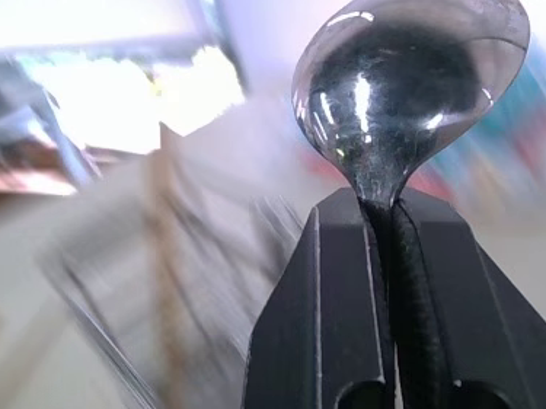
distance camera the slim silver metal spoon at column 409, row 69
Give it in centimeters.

10.3

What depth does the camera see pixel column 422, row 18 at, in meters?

0.107

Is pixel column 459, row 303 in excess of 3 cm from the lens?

yep

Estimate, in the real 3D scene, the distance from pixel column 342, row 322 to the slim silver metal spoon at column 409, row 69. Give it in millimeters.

57

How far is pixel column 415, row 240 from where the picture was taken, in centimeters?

7.6

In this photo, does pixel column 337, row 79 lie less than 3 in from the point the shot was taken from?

nope

